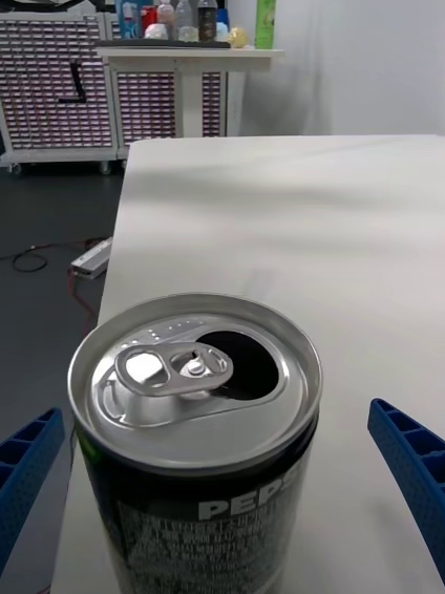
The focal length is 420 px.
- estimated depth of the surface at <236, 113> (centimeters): 290.0
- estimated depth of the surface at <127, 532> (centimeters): 8.0
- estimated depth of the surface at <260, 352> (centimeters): 9.2
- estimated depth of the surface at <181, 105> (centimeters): 148.4
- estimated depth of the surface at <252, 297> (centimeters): 29.6
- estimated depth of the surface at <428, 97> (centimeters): 86.3
